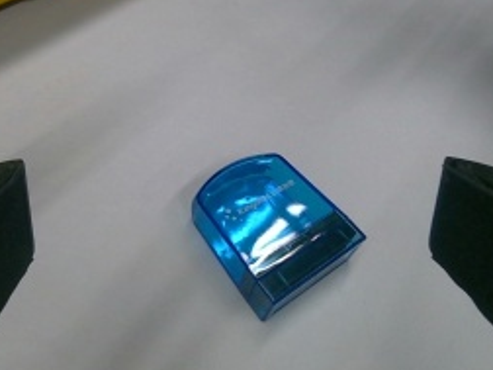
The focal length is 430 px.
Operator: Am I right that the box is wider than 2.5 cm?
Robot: yes
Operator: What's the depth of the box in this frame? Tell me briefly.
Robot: Depth: 16.7 cm.
